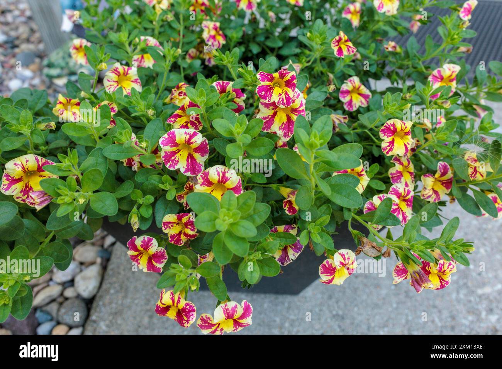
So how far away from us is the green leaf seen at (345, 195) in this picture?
roughly 31.0 centimetres
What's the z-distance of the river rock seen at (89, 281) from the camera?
roughly 51.6 centimetres
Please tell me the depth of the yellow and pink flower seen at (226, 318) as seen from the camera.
roughly 31.5 centimetres
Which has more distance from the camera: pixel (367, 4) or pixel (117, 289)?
pixel (117, 289)
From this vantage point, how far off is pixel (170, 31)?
roughly 43.3 centimetres
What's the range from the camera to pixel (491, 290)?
roughly 51.9 centimetres
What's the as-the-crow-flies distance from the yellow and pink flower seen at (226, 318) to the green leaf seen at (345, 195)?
roughly 9.5 centimetres
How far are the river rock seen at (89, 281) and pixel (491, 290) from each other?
roughly 37.1 centimetres
